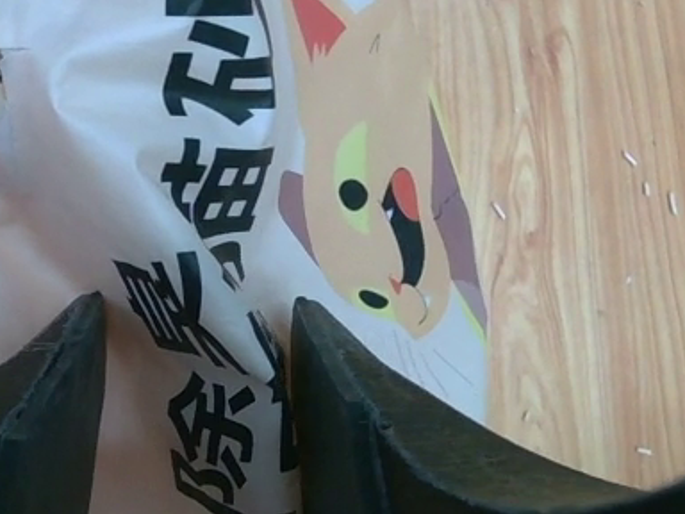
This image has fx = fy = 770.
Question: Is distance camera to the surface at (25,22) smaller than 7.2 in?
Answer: Yep

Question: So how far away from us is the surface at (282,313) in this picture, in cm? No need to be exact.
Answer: The depth is 15 cm.

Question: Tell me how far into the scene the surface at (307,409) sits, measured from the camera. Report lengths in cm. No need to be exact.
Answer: It's about 12 cm away.

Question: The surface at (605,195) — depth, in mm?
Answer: Close to 314 mm.

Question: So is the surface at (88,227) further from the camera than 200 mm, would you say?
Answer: Nope

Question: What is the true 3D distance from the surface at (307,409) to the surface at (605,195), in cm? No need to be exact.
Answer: 23 cm or so.

